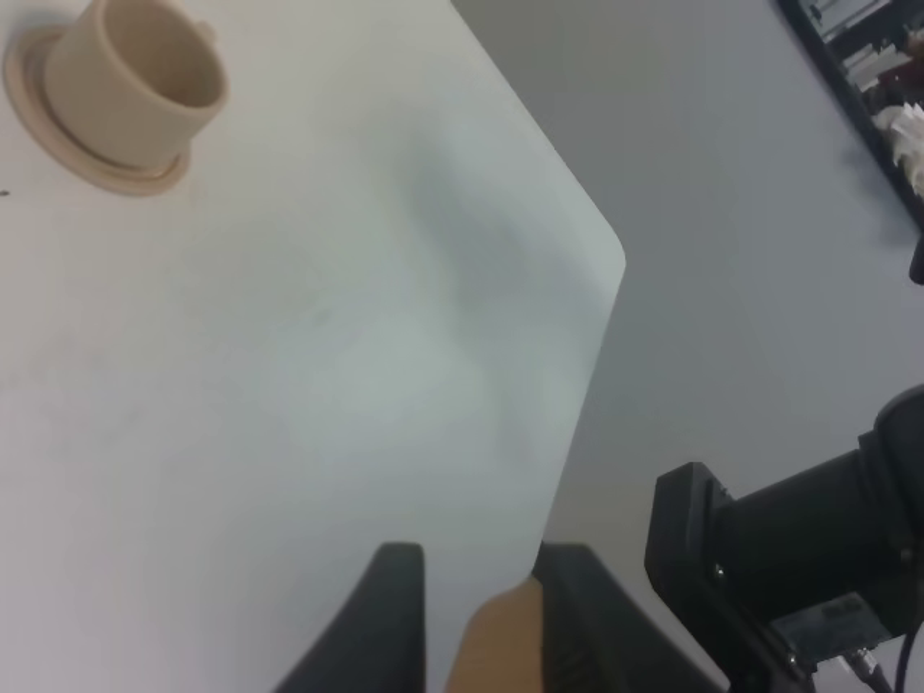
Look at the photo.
To center the cup on the gripper's axis, what sideways and vertical motion is required in cm? Answer: left: 11.6cm, then up: 4.4cm
Please tell me the depth of the cup as seen from the camera. Use cm. Answer: 29.9cm
